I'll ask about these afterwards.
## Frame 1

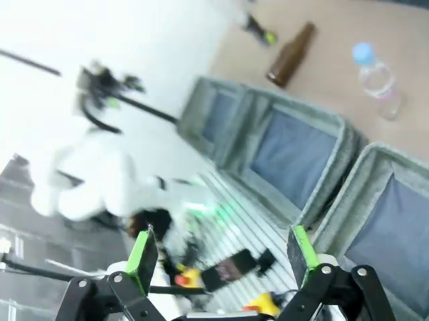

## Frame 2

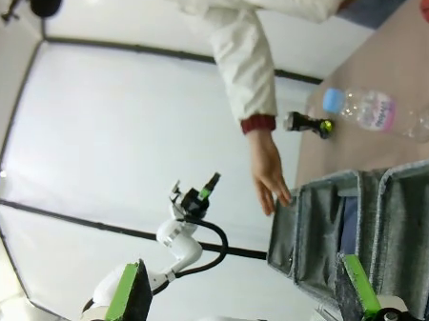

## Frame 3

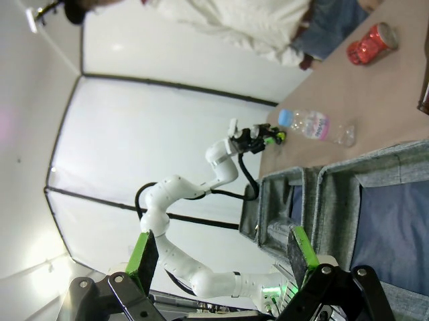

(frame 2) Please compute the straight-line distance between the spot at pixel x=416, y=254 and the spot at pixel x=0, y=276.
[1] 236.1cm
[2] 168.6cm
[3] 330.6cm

[1]

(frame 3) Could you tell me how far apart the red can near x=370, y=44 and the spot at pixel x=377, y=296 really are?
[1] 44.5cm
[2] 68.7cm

[1]

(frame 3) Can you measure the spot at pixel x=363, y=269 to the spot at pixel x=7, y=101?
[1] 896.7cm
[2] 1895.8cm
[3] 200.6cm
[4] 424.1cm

[3]

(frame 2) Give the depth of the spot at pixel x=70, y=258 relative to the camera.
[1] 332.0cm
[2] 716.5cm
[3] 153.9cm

[3]

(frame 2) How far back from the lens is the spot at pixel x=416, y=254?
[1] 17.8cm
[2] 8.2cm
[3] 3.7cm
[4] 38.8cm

[4]

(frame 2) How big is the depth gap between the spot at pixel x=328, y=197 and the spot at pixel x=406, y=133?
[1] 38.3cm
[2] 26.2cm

[2]

